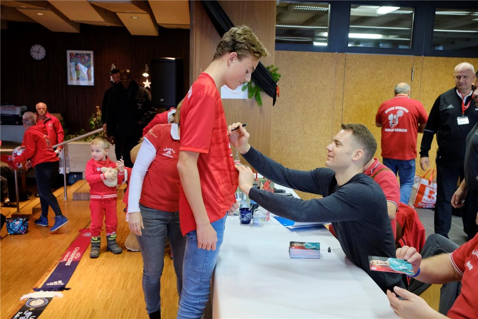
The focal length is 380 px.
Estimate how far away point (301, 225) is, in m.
2.133
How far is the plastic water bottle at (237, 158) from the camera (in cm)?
328.9
